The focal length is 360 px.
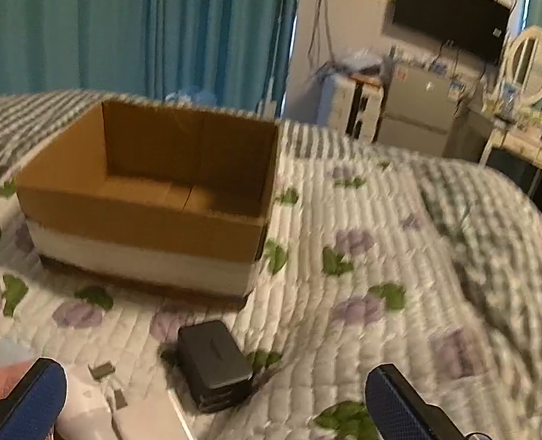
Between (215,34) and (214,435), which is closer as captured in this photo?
(214,435)

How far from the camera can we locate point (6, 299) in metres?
0.253

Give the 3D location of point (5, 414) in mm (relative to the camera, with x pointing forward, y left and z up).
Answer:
(58, 61, -45)

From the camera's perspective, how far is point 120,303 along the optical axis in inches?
11.95

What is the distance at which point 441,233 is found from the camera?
1.164ft

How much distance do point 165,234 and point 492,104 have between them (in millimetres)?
2122

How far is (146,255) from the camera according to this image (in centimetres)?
27.7

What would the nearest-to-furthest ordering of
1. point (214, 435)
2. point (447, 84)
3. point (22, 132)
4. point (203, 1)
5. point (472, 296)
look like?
1. point (214, 435)
2. point (472, 296)
3. point (22, 132)
4. point (447, 84)
5. point (203, 1)

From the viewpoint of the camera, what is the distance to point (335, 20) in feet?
6.194

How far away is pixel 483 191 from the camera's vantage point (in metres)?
0.390

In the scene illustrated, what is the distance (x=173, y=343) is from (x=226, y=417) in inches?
3.21

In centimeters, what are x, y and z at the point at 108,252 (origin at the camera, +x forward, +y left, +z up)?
(27.7, 13.4, -2.5)

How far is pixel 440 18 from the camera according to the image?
171.8 cm

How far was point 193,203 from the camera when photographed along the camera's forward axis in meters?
0.426

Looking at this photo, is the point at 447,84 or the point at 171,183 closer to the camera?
the point at 171,183

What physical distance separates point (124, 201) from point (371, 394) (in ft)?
0.707

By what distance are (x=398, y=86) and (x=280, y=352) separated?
1.736 metres

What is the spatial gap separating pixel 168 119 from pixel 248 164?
10.9 centimetres

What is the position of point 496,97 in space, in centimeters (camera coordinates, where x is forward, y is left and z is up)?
(171.6, -132.6, 73.3)

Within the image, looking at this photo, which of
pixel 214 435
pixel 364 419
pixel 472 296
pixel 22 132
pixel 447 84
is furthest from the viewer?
pixel 447 84

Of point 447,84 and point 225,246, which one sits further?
point 447,84

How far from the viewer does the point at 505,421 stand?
0.129m

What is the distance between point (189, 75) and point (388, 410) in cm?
240.3
